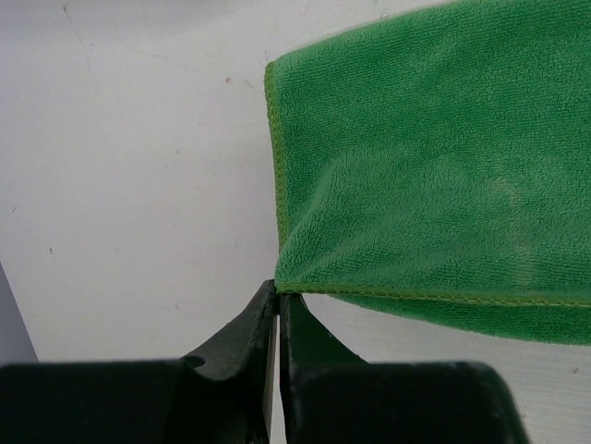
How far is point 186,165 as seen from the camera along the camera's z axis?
219 millimetres

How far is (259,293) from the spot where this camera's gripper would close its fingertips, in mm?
23

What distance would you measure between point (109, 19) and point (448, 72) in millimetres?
195

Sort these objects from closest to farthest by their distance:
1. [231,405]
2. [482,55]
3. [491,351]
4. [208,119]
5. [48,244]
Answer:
[231,405]
[482,55]
[491,351]
[208,119]
[48,244]

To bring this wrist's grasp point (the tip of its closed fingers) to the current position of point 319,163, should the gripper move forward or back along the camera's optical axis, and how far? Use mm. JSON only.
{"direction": "forward", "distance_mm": 19}

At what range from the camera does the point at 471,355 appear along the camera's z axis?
183 millimetres

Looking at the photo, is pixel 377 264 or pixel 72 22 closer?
pixel 377 264

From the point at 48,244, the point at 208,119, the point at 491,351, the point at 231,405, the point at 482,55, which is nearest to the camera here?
the point at 231,405

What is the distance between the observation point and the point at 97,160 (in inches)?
9.73

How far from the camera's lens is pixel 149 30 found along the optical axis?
0.665 ft

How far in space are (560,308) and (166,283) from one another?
230 millimetres

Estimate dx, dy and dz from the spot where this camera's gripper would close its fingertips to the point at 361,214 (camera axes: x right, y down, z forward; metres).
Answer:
(0.035, -0.029, 0.012)

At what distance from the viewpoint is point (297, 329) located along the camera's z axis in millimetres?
92

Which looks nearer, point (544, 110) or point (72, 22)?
point (544, 110)

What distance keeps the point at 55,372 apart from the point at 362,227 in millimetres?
136

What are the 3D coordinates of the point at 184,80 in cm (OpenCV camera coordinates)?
(-6.6, -8.2, 20.3)

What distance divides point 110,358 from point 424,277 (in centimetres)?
28.3

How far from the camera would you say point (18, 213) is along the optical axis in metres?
0.300

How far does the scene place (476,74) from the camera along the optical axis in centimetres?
14.4

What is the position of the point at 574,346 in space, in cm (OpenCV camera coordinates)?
(12.5, 5.5, 16.3)

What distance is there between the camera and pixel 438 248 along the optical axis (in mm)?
153

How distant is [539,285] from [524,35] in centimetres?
9.8

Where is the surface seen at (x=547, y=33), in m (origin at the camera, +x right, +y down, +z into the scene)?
(0.092, -0.072, 0.134)

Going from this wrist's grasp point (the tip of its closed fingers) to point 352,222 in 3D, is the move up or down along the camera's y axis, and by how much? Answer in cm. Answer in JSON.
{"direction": "up", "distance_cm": 2.6}

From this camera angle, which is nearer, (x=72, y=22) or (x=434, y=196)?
(x=434, y=196)

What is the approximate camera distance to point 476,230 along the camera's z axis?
152 millimetres

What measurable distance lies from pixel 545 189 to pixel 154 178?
8.39 inches
